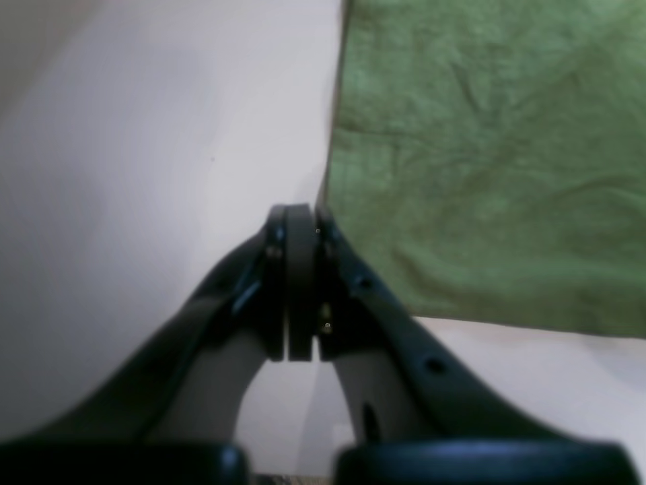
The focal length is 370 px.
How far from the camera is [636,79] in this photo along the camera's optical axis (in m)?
0.25

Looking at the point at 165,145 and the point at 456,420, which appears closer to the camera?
the point at 456,420

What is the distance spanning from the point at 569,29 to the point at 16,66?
36.7 cm

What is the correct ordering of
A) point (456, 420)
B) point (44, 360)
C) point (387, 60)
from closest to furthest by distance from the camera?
1. point (456, 420)
2. point (44, 360)
3. point (387, 60)

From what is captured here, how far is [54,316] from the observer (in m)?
0.19

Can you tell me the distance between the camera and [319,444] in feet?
0.62

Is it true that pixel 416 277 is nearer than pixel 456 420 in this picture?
No

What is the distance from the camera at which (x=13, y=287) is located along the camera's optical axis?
19.2 cm

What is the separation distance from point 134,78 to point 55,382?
0.611ft

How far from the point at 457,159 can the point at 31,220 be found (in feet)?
0.84

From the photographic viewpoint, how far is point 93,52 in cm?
22.9

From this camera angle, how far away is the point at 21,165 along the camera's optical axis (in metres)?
0.21

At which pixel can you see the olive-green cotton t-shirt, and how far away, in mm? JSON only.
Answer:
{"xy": [532, 168], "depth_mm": 232}

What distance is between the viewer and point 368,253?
21.0 centimetres

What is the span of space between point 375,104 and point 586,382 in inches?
7.86

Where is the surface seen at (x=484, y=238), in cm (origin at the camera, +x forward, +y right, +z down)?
(22.0, 9.3, -0.3)

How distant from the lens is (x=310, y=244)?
10.1 centimetres

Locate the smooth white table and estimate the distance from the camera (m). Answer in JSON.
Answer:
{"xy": [95, 201], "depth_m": 0.206}

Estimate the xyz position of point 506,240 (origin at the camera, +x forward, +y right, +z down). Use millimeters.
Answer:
(220, 106, -1)
